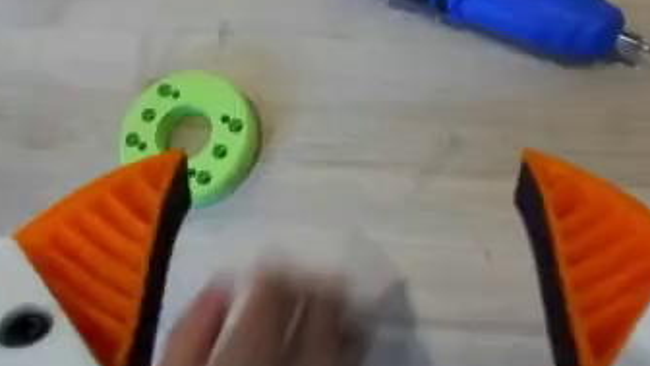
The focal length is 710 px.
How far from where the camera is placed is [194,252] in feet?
1.595

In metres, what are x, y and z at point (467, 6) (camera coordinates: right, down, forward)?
(0.086, -0.107, 0.420)

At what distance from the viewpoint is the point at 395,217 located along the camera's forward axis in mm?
472

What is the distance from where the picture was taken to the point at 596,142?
1.513 feet

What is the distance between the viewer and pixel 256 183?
0.487 meters

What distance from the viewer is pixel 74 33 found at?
51.9 cm

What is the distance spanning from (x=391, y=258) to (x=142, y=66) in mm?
224

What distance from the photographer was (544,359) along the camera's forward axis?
45.0 centimetres

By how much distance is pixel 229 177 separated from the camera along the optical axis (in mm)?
462

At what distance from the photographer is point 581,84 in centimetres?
46.7

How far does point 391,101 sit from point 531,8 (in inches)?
4.61

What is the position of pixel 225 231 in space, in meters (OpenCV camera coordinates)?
(-0.068, 0.032, 0.486)

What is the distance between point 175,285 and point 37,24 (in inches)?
8.78

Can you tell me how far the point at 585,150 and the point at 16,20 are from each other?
16.53 inches

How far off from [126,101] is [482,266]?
0.272 metres

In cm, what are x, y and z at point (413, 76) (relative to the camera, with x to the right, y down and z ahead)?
(6.1, -7.4, 48.2)

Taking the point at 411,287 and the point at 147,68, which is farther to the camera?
the point at 147,68

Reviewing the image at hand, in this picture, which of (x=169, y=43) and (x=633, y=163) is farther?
(x=169, y=43)

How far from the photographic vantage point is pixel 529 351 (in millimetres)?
450

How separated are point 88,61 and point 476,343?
0.335m
